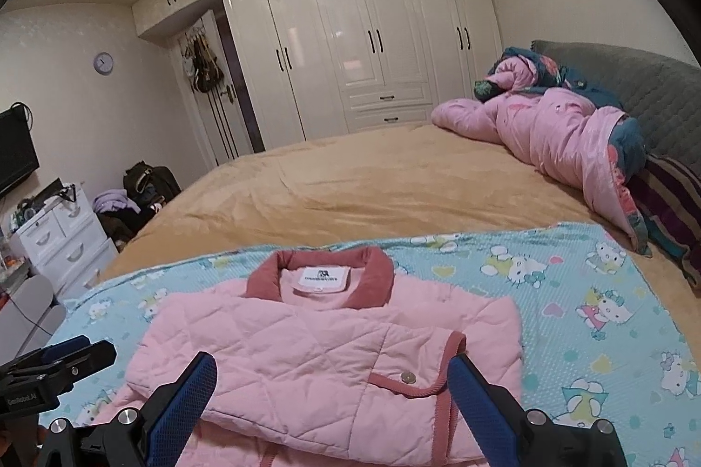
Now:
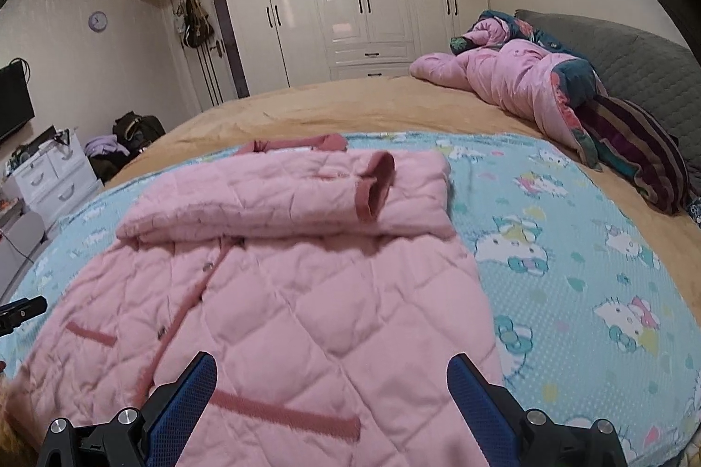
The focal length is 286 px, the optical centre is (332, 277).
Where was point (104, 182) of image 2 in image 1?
[115, 242]
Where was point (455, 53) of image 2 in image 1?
[481, 100]
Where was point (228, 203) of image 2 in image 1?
[264, 422]
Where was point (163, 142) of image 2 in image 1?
[172, 210]
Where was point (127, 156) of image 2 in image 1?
[138, 213]
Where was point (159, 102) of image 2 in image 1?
[171, 150]
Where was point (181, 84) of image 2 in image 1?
[192, 130]
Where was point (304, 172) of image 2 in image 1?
[357, 371]
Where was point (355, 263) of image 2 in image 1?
out of view
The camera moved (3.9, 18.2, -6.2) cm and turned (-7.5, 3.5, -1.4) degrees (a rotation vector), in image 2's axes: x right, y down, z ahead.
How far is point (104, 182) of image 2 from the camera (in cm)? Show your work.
Same point in image 1: (115, 242)
Lens distortion: too large to triangulate
Depth by eye ≈ 133.2 cm
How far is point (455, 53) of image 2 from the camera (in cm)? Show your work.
Same point in image 1: (481, 100)
Lens distortion: too large to triangulate
Depth by eye ≈ 105.4 cm
